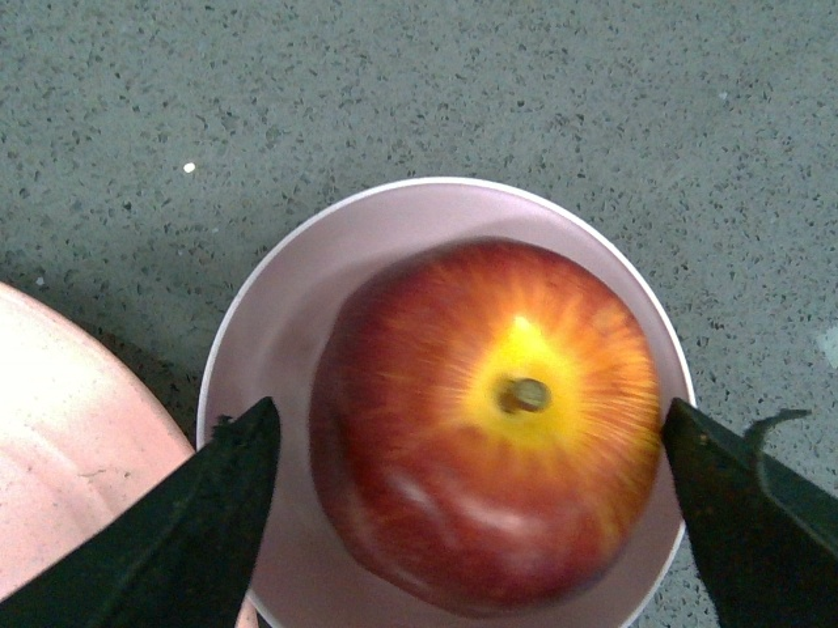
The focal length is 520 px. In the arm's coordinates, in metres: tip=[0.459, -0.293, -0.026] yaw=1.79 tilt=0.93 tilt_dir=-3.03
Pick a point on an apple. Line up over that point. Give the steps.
Apple: pixel (491, 419)
Going straight down, the gripper lands at: (470, 416)
Offset right in the picture: about 0.002 m
Offset up in the picture: about -0.002 m
Picture right, in the arm's axes = (cos(yaw), sin(yaw)) = (cos(1.79), sin(1.79)) = (-0.217, 0.976)
Picture up, in the arm's axes = (-sin(yaw), cos(yaw)) = (-0.976, -0.217)
Move = offset right * picture right + offset up * picture up = 0.002 * (-0.217, 0.976) + (-0.002) * (-0.976, -0.217) = (0.002, 0.002) m
Target = tip + move = (0.459, -0.293) + (0.002, 0.002) = (0.461, -0.291) m
Length of the move = sqrt(0.002^2 + 0.002^2) = 0.003 m
Already lined up (within 0.02 m)? 0.003 < 0.02, so yes
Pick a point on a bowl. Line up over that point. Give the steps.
Bowl: pixel (290, 340)
Going straight down, the gripper lands at: (470, 416)
Offset right in the picture: about -0.038 m
Offset up in the picture: about 0.025 m
Picture right, in the arm's axes = (cos(yaw), sin(yaw)) = (cos(1.79), sin(1.79)) = (-0.217, 0.976)
Picture up, in the arm's axes = (-sin(yaw), cos(yaw)) = (-0.976, -0.217)
Move = offset right * picture right + offset up * picture up = -0.038 * (-0.217, 0.976) + 0.025 * (-0.976, -0.217) = (-0.016, -0.043) m
Target = tip + move = (0.459, -0.293) + (-0.016, -0.043) = (0.443, -0.336) m
Length of the move = sqrt((-0.016)^2 + (-0.043)^2) = 0.046 m
Already lined up (within 0.02 m)? 0.046 >= 0.02, so no
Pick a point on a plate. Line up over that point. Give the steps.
Plate: pixel (66, 458)
Going straight down, the gripper lands at: (470, 416)
Offset right in the picture: about -0.093 m
Offset up in the picture: about -0.004 m
Picture right, in the arm's axes = (cos(yaw), sin(yaw)) = (cos(1.79), sin(1.79)) = (-0.217, 0.976)
Picture up, in the arm's axes = (-sin(yaw), cos(yaw)) = (-0.976, -0.217)
Move = offset right * picture right + offset up * picture up = -0.093 * (-0.217, 0.976) + (-0.004) * (-0.976, -0.217) = (0.024, -0.090) m
Target = tip + move = (0.459, -0.293) + (0.024, -0.090) = (0.483, -0.383) m
Length of the move = sqrt(0.024^2 + (-0.090)^2) = 0.093 m
Already lined up (within 0.02 m)? 0.093 >= 0.02, so no
